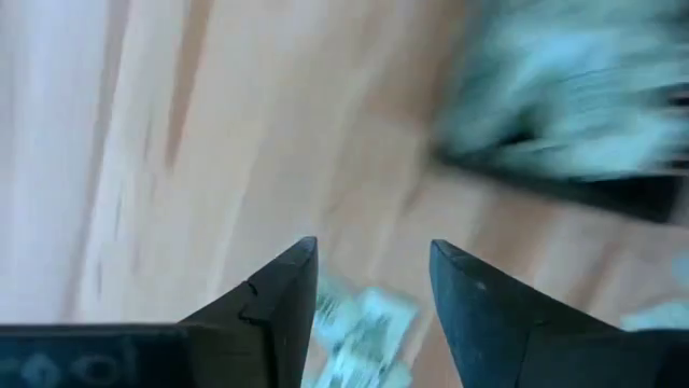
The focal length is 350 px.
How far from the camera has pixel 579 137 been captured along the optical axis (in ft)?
0.463

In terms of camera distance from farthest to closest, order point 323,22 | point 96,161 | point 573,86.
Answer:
point 96,161 → point 323,22 → point 573,86

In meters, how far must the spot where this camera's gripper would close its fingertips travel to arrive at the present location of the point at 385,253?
0.100

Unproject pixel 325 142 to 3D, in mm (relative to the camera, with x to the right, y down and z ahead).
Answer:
(-12, -31, 197)

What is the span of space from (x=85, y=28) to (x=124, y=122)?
53 mm

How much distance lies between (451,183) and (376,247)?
57 millimetres

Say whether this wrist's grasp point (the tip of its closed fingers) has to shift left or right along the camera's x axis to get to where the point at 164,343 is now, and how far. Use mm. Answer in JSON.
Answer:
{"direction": "left", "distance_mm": 30}

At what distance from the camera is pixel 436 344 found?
0.217 metres

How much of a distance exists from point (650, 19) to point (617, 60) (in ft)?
0.083

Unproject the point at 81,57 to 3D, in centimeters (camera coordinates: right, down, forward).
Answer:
(-15.0, -7.9, 19.5)

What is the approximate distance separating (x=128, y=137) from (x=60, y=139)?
0.138ft

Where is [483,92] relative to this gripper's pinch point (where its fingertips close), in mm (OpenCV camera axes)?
(49, -64, 39)

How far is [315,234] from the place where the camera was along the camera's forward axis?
0.681ft

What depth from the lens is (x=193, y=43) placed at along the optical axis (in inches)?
7.50

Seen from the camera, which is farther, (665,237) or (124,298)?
(124,298)

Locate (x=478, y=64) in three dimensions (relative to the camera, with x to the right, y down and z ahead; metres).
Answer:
(0.057, -0.058, 0.150)

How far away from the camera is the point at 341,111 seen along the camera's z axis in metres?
0.194

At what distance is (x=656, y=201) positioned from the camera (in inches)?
5.76

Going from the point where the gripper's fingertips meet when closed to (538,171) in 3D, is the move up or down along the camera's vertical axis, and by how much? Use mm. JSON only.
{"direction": "up", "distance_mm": 30}

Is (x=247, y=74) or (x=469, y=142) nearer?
(x=469, y=142)

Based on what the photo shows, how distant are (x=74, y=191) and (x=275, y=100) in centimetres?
13.6

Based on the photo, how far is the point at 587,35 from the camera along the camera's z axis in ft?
0.430

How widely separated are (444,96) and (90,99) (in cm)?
20.1

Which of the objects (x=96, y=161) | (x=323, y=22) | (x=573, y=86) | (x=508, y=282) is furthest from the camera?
(x=96, y=161)

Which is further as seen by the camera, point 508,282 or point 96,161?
point 96,161

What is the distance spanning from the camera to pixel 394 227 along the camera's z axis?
0.205m

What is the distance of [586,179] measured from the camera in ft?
0.471
